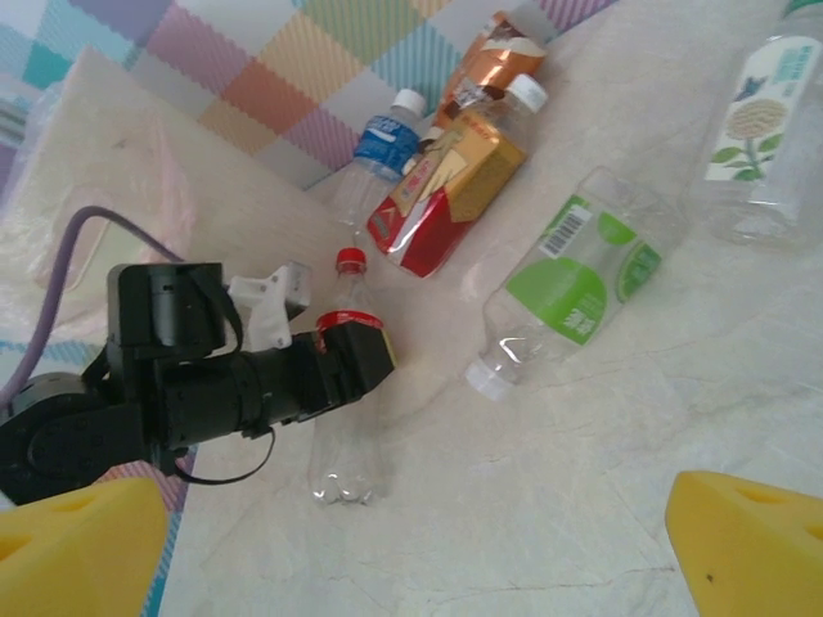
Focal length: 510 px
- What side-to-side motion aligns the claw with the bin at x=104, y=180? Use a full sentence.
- To be in line with the bin at x=104, y=180, the fingertips should slide 23.0 cm left.
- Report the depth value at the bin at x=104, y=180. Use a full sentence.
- From the viewpoint of this photo, the bin at x=104, y=180 is 37.9 cm away.
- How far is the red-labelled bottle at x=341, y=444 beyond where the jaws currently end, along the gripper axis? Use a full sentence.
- The forward offset of the red-labelled bottle at x=341, y=444 from the gripper's fingertips along the tool axis is 27.5 cm.
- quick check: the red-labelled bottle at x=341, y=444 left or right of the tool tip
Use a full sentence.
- From the hand's current position, the red-labelled bottle at x=341, y=444 is to the left.
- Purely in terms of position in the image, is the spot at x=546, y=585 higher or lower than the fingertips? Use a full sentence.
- The spot at x=546, y=585 is lower in the image.
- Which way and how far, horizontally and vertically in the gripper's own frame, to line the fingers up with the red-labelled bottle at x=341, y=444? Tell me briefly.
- The gripper should go 5.9 cm left and 22.6 cm down.
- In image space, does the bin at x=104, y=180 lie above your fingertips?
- Yes.
